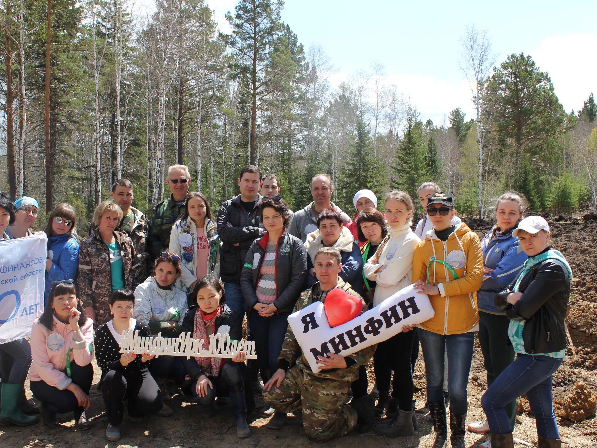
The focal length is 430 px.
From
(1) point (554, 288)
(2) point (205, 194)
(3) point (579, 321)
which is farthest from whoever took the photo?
(2) point (205, 194)

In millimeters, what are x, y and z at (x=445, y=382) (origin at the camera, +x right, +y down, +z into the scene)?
(1521, 1649, 4557)

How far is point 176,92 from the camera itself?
77.8ft

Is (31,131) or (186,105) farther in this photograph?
(186,105)

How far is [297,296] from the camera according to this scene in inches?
171

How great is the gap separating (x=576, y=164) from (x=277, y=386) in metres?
45.3

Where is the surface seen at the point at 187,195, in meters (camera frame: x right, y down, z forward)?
(-1.35, -0.35, 5.07)

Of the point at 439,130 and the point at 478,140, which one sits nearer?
the point at 478,140

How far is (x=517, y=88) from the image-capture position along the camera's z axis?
90.8 ft

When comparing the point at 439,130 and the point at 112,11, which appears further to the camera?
the point at 439,130

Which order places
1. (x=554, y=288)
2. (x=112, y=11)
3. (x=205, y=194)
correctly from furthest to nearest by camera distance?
(x=205, y=194), (x=112, y=11), (x=554, y=288)

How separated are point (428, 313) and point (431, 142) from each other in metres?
32.0

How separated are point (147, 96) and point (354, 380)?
2147 centimetres

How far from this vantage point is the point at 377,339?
12.0ft

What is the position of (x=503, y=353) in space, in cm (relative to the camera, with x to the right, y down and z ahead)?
(175, 111, 379)

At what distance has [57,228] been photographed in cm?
458

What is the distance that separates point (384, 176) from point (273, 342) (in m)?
23.6

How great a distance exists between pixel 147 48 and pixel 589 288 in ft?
69.2

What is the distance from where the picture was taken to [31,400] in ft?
14.8

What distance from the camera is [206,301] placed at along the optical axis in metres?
3.96

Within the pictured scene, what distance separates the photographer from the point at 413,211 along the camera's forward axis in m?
3.82

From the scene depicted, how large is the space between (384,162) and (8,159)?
31.7 m

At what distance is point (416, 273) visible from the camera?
381 cm
